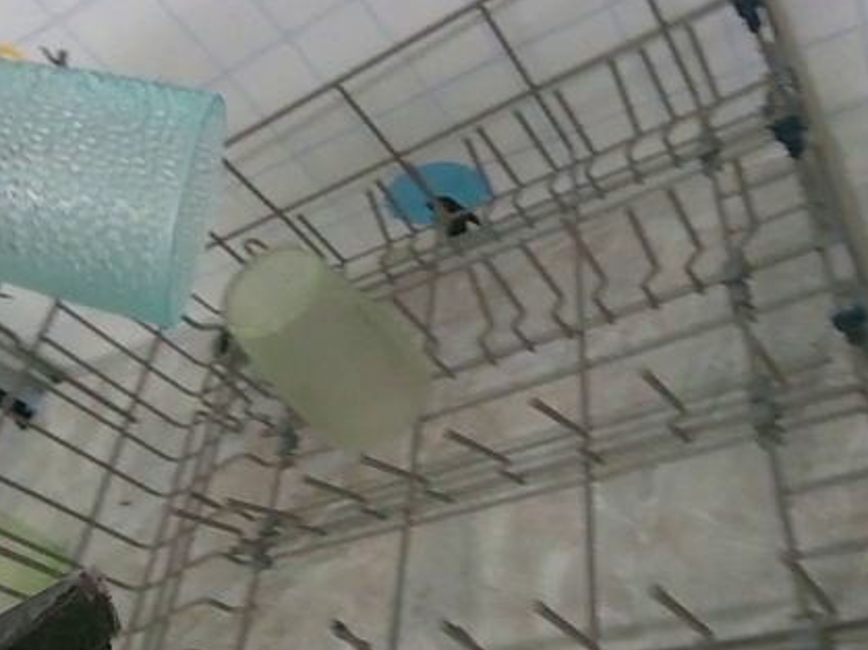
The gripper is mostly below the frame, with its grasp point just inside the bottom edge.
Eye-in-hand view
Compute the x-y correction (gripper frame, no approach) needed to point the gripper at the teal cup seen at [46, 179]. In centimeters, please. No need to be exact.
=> Left by 12 centimetres / up by 1 centimetre.
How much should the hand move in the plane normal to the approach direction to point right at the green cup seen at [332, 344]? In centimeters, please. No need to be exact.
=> You'd move 8 centimetres left and 12 centimetres down.
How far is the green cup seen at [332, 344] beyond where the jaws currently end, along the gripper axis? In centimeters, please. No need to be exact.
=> 30 centimetres.
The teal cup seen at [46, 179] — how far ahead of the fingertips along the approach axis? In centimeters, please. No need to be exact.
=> 14 centimetres.
